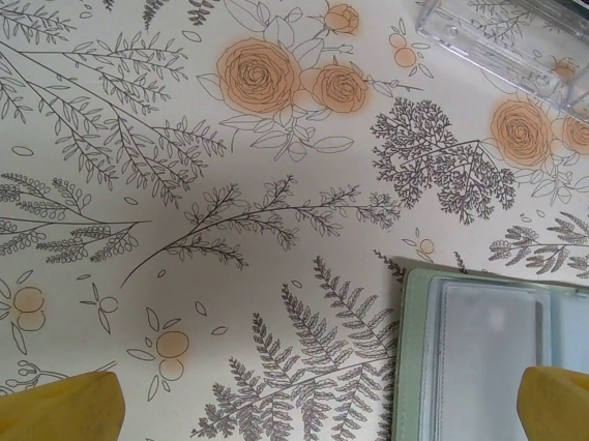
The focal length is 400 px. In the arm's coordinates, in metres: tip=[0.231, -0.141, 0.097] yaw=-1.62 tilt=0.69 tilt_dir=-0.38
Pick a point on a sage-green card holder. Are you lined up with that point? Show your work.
Sage-green card holder: pixel (472, 331)
Going straight down, the gripper lands at: (271, 356)
Gap right in the image ≈ 0.093 m
Gap up in the image ≈ 0.009 m
Image right, in the arm's axes = (cos(yaw), sin(yaw)) = (cos(-1.62), sin(-1.62)) = (-0.049, -0.999)
Image up, in the arm's axes = (-sin(yaw), cos(yaw)) = (0.999, -0.049)
Move = gap right × image right + gap up × image up = 0.093 × (-0.049, -0.999) + 0.009 × (0.999, -0.049) = (0.004, -0.093) m
Target = tip + move = (0.231, -0.141) + (0.004, -0.093) = (0.235, -0.234) m
Distance to move = √(0.004² + (-0.093)²) = 0.093 m
Lined up (within 0.02 m)? 0.093 ≥ 0.02, so no
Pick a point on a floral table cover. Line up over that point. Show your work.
Floral table cover: pixel (222, 171)
Going straight down, the gripper lands at: (271, 356)
Gap right in the image ≈ -0.023 m
Gap up in the image ≈ 0.082 m
Image right, in the arm's axes = (cos(yaw), sin(yaw)) = (cos(-1.62), sin(-1.62)) = (-0.049, -0.999)
Image up, in the arm's axes = (-sin(yaw), cos(yaw)) = (0.999, -0.049)
Move = gap right × image right + gap up × image up = -0.023 × (-0.049, -0.999) + 0.082 × (0.999, -0.049) = (0.083, 0.019) m
Target = tip + move = (0.231, -0.141) + (0.083, 0.019) = (0.314, -0.122) m
Distance to move = √(0.083² + 0.019²) = 0.085 m
Lined up before the move (within 0.02 m)? 0.085 ≥ 0.02, so no
